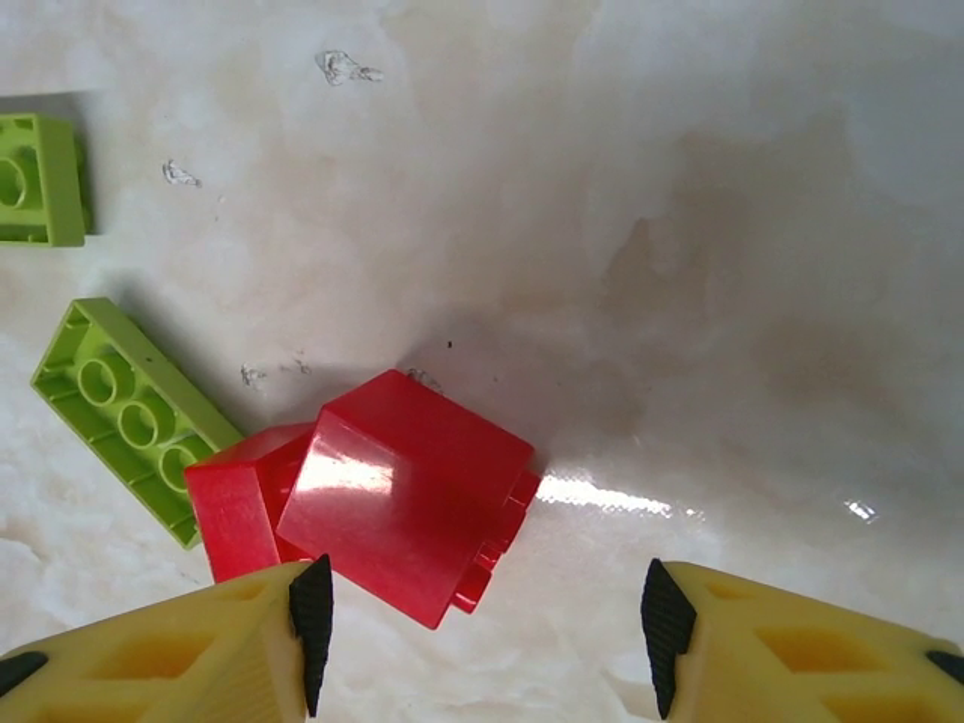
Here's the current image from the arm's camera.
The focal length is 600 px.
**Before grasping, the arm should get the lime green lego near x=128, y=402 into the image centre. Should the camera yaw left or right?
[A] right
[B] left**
B

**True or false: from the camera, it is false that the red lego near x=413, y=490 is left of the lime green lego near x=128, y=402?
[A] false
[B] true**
B

